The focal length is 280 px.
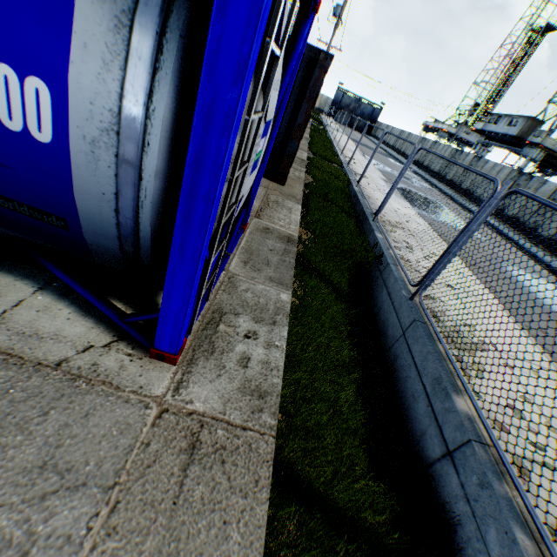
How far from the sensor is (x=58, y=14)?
1241mm

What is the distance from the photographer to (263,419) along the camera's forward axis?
88.7 inches

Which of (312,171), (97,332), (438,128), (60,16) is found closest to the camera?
(60,16)

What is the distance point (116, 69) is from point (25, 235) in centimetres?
151

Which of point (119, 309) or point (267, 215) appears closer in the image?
point (119, 309)

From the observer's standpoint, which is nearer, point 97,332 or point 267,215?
point 97,332

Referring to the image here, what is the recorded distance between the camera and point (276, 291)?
12.2 feet

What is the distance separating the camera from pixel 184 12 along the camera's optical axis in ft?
4.08

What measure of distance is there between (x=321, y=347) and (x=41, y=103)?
12.3 ft

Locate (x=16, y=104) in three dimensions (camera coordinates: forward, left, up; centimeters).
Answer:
(141, 132, 88)

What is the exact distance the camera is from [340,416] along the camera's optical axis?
10.8ft

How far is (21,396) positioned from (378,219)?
7783 millimetres

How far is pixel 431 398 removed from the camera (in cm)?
357

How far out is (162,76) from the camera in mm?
1315

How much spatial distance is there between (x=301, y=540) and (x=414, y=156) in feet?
25.3

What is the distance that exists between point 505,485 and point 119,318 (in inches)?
150

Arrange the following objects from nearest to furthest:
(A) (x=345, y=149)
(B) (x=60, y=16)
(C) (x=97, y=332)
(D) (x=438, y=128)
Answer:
(B) (x=60, y=16), (C) (x=97, y=332), (A) (x=345, y=149), (D) (x=438, y=128)

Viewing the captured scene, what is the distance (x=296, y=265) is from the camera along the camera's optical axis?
5355 millimetres

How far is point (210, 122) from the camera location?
133 cm

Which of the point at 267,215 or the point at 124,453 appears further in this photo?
the point at 267,215

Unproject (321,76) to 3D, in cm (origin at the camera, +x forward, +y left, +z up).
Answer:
(625, -97, 454)

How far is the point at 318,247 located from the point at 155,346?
14.5ft

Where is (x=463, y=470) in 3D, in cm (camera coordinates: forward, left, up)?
(284, -189, -196)
